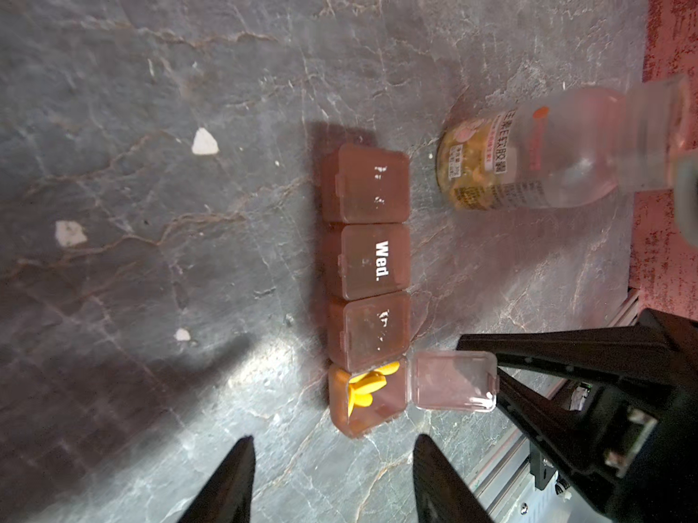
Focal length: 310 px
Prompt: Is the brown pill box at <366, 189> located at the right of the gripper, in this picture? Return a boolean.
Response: True

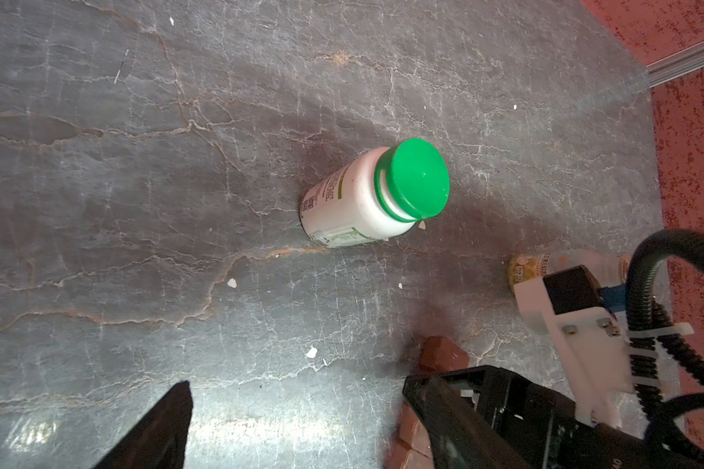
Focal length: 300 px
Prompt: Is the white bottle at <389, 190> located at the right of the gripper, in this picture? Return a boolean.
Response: True

